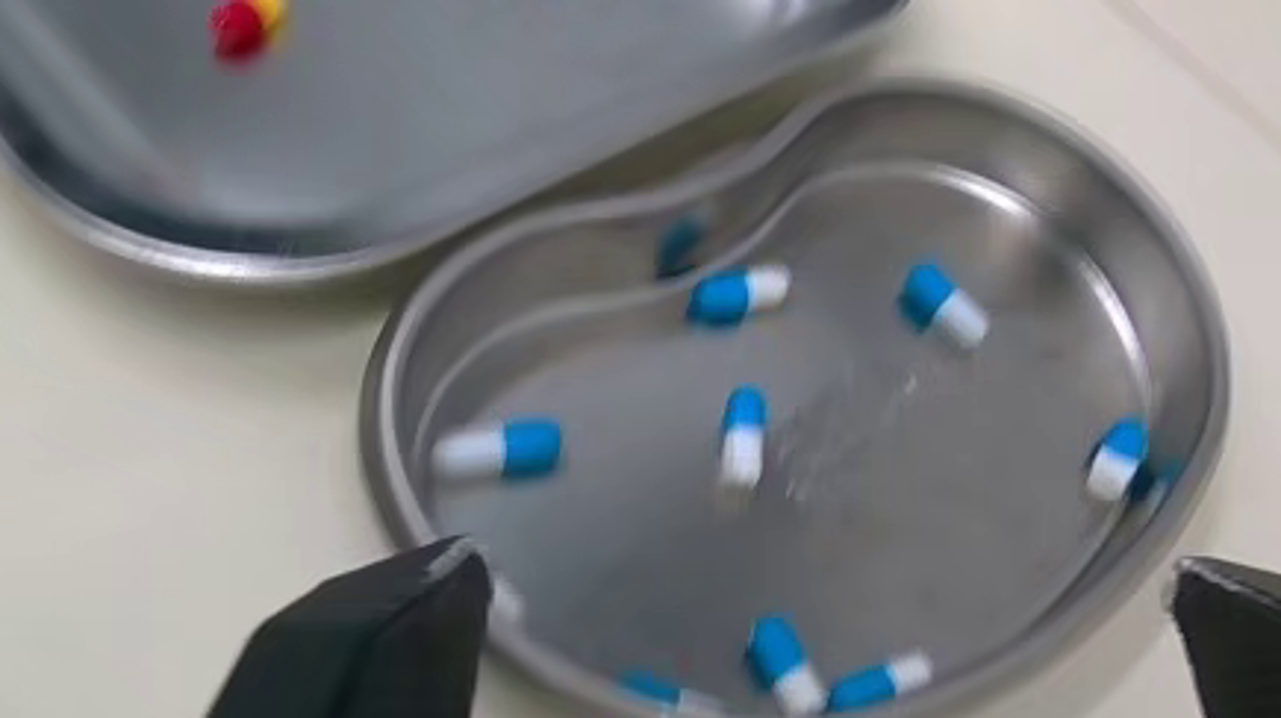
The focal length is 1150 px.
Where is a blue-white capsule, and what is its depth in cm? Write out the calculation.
Pixel: (934, 301)
Endpoints: (907, 278), (978, 344)
Span in the image = √((978 − 907)² + (344 − 278)²) = 97 px
Physical span ≈ 2.1 cm
Distance from the camera = focal length × physical span / span in the image = 1150 × 2.1 / 97 = 24.9 cm
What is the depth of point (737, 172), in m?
0.23
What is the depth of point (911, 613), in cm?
21.1
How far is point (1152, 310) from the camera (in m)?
0.25
